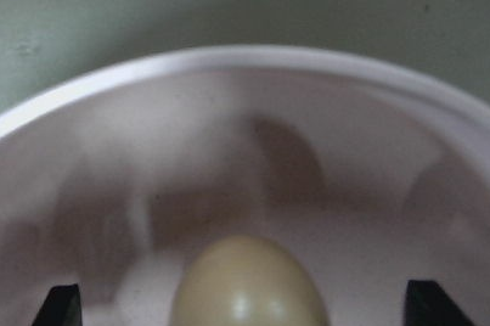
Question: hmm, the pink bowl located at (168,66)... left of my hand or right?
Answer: Left.

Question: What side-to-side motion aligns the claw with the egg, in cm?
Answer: Right by 0.3 cm.

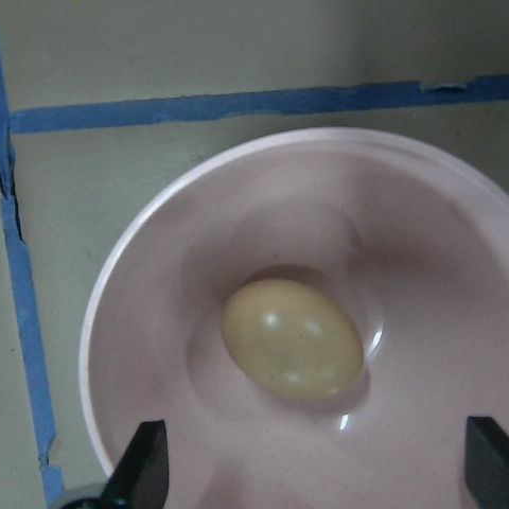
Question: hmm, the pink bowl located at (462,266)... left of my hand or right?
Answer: Right.

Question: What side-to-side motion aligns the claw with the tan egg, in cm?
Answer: Left by 0.6 cm.

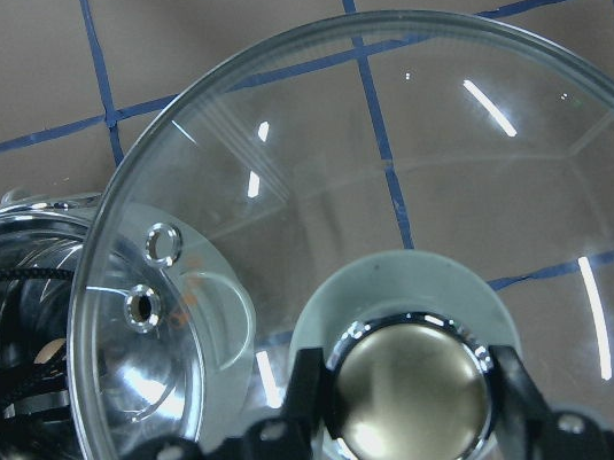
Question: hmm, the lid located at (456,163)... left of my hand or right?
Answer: Right.

